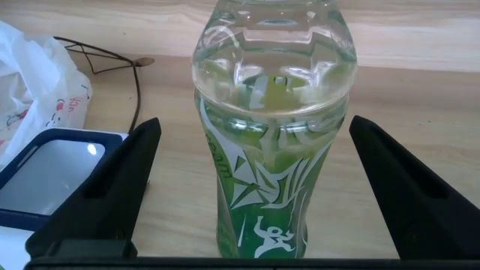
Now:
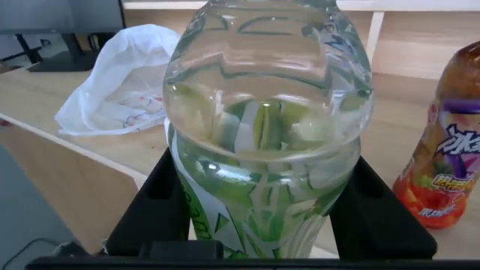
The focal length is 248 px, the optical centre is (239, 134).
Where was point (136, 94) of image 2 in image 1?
out of view
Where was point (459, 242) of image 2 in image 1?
out of view
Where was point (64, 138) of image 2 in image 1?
out of view
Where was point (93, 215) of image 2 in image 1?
out of view
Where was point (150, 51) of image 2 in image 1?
out of view
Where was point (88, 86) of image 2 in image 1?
out of view
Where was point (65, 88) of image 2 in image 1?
out of view
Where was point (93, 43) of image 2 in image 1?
out of view
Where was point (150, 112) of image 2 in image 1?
out of view
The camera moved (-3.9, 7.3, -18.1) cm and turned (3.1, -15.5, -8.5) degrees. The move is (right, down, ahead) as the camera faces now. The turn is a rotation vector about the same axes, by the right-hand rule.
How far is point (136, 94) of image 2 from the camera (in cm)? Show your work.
In image 1: out of view, so can't triangulate
Depth ≈ 62.1 cm
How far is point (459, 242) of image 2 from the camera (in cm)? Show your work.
In image 1: out of view, so can't triangulate
Depth ≈ 25.1 cm
